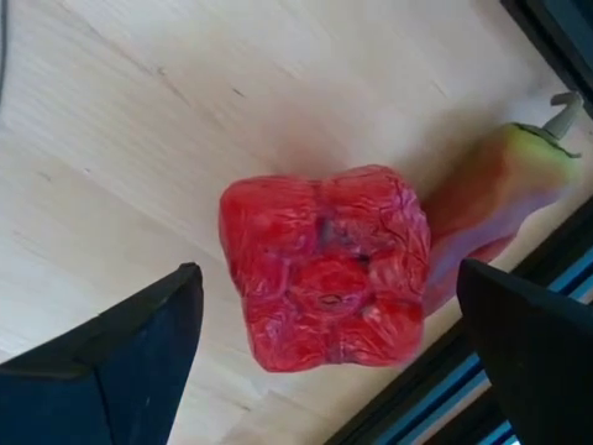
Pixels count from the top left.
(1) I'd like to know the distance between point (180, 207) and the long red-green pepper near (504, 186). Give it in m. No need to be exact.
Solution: 0.12 metres
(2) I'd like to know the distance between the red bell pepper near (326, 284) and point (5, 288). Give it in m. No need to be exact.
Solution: 0.14 metres
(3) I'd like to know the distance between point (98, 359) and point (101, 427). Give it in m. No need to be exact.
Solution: 0.01 metres
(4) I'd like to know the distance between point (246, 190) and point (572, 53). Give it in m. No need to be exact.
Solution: 0.13 metres
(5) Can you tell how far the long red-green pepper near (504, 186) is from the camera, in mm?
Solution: 141 millimetres
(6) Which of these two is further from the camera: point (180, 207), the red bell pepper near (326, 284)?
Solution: point (180, 207)
